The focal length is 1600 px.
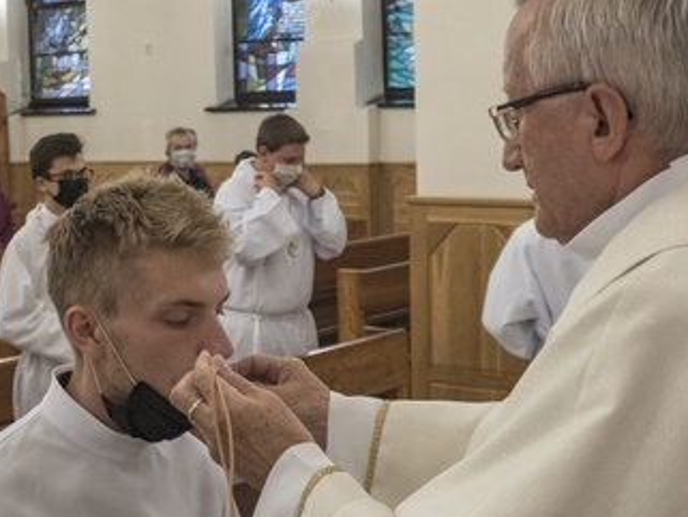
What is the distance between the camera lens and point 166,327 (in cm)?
243

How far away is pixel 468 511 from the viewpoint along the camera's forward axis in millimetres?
1726

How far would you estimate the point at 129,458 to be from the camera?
2.46 metres

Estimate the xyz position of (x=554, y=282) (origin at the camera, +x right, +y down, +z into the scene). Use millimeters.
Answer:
(763, 87, 5868)

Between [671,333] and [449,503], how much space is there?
307 millimetres

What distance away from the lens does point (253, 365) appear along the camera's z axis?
2367 millimetres

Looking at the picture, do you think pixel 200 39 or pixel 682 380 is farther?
pixel 200 39

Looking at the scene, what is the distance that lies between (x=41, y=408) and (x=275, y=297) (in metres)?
5.45

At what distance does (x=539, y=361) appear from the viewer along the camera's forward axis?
1840 mm

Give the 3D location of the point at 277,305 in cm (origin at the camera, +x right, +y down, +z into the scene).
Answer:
(-33, 23, 790)

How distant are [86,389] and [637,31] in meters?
1.04

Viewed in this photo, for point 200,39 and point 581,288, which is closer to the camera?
point 581,288

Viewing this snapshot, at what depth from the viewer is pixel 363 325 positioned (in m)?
8.64

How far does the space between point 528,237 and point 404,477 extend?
3734 millimetres

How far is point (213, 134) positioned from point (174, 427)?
1408 cm

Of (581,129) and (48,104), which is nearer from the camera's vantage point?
(581,129)

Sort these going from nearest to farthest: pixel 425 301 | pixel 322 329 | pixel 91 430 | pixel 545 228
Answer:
pixel 545 228
pixel 91 430
pixel 425 301
pixel 322 329

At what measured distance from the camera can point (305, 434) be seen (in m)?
2.02

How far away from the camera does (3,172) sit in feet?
57.8

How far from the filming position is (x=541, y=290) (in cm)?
590

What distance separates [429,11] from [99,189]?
602 cm

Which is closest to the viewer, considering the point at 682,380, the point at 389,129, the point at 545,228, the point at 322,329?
the point at 682,380

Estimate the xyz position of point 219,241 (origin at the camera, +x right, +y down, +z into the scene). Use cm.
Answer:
(-19, -3, 250)
